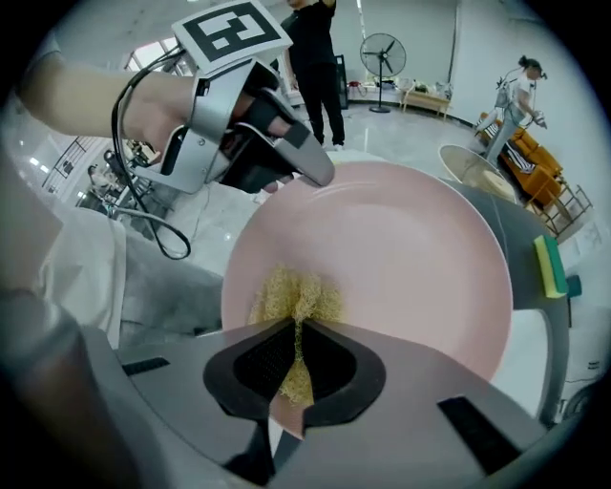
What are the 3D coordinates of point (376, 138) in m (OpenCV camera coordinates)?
(0.875, -1.297, 1.417)

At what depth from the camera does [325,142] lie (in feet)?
5.04

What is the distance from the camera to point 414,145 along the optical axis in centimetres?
125.8

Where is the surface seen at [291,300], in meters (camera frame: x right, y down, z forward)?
(-0.011, 0.045, 0.115)

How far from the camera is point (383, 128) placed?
151.7 cm

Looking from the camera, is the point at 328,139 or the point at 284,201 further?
the point at 328,139

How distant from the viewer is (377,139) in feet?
4.60

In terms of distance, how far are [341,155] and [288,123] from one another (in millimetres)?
1259

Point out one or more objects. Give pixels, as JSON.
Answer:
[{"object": "yellow mesh sponge", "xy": [298, 294]}]

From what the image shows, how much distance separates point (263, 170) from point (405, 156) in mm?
1763

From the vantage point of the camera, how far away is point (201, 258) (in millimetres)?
1301

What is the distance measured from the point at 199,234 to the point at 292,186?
1.80 m

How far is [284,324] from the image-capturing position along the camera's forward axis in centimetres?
9.4

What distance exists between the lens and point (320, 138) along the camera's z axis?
1.40 metres

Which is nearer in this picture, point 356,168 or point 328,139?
point 356,168

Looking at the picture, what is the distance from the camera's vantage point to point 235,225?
4.496 feet

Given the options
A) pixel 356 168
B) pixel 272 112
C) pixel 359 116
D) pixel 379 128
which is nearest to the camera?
pixel 272 112

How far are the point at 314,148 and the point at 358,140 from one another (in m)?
1.89
